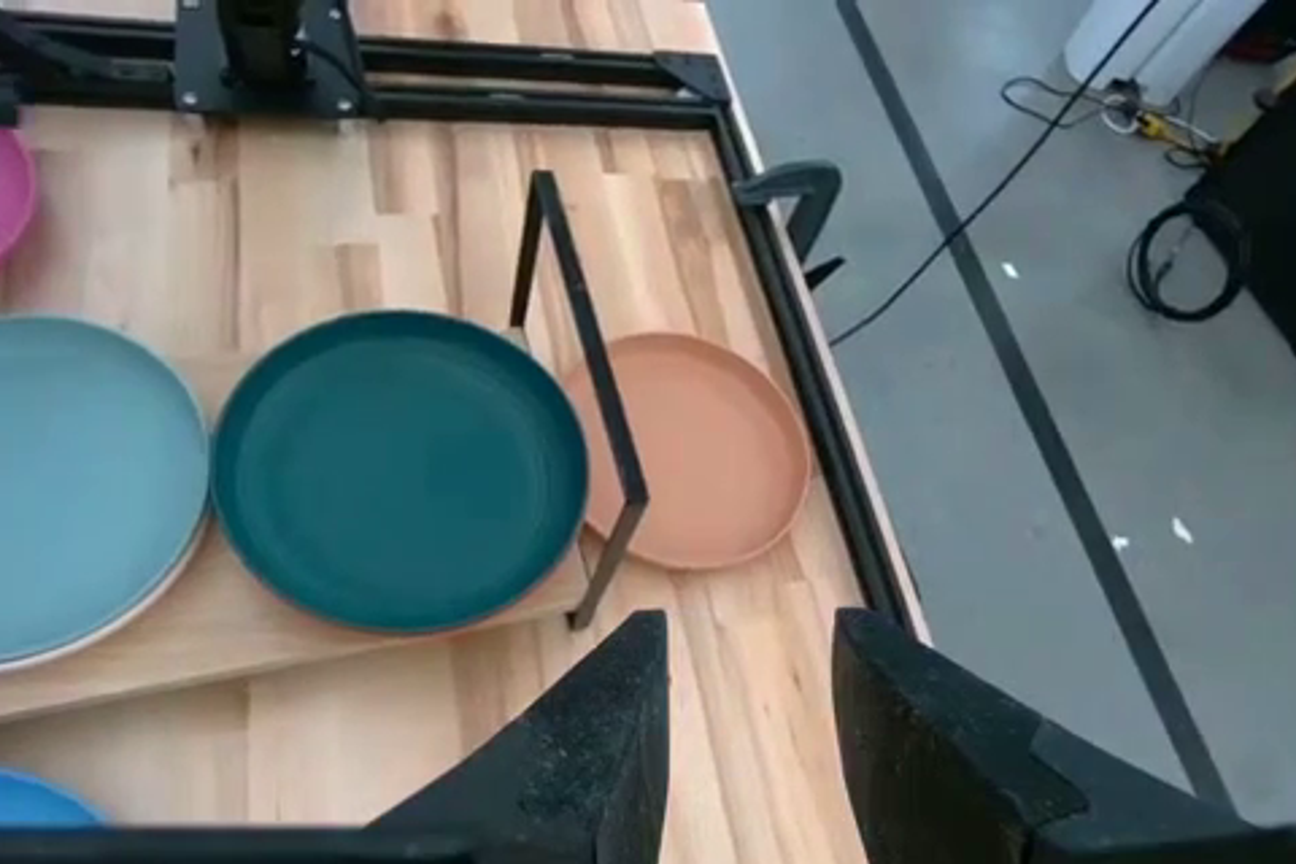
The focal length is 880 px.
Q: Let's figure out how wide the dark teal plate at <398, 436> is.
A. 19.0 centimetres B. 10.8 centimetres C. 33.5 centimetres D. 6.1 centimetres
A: A
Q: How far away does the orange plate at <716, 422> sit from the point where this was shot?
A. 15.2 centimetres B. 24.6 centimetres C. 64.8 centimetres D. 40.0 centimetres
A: C
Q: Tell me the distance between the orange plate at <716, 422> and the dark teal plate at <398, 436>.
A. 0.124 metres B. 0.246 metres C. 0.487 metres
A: B
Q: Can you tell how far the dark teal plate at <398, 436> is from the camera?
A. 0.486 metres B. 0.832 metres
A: A
